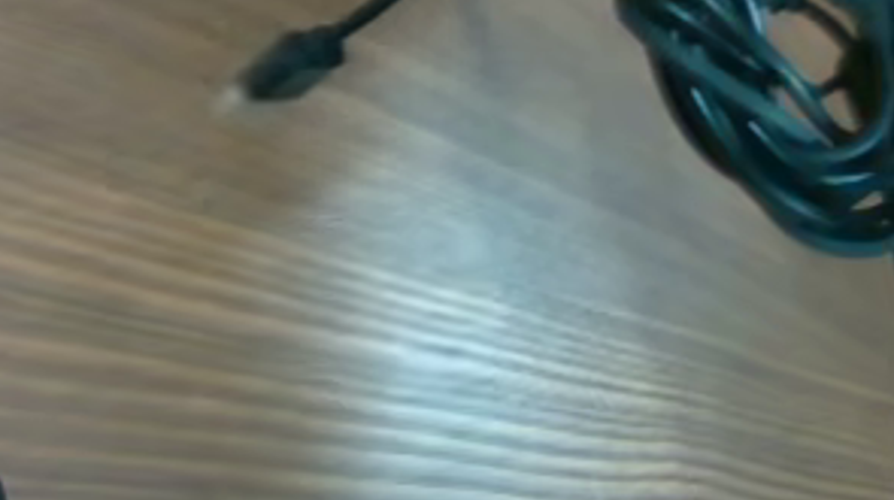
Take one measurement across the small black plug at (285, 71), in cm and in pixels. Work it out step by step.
Actual span ≈ 3.2 cm
Edges: (254, 98), (333, 32)
Apparent span = √((333 − 254)² + (98 − 32)²) = 103 px
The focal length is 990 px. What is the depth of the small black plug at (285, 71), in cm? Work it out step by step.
Distance from the camera = focal length × actual span / apparent span = 990 × 3.2 / 103 = 30.8 cm
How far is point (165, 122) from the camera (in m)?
0.267
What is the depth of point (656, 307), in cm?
39.8
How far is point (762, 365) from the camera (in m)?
0.445
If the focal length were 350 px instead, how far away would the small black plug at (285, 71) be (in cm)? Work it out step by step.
Distance from the camera = focal length × actual span / apparent span = 350 × 3.2 / 103 = 10.9 cm
